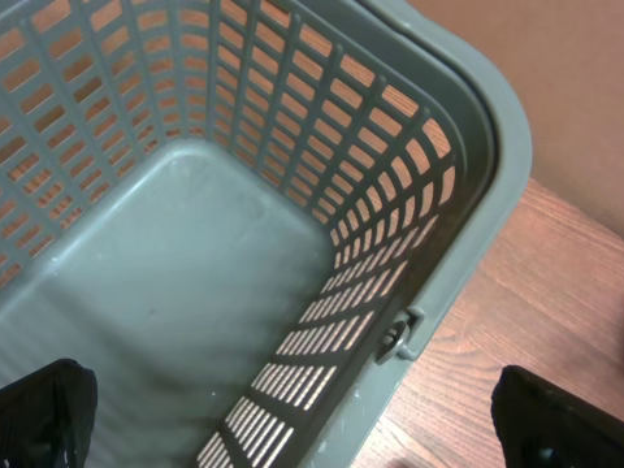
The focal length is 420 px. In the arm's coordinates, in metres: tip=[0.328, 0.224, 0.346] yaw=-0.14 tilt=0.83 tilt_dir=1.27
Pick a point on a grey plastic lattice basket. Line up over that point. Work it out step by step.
Grey plastic lattice basket: pixel (484, 130)
Where the gripper would land: (226, 391)
Error right in the picture ≈ 0.115 m
Error up in the picture ≈ 0.128 m
Picture right, in the arm's axes = (cos(yaw), sin(yaw)) = (cos(-0.14), sin(-0.14)) = (0.990, -0.140)
Picture up, in the arm's axes = (-sin(yaw), cos(yaw)) = (0.140, 0.990)
Move = error right · picture right + error up · picture up = 0.115 · (0.990, -0.140) + 0.128 · (0.140, 0.990) = (0.132, 0.111) m
Goal = tip + move = (0.328, 0.224) + (0.132, 0.111) = (0.460, 0.335) m
Length of the move = √(0.132² + 0.111²) = 0.172 m
Lined up before moving (within 0.02 m)? 0.172 ≥ 0.02, so no
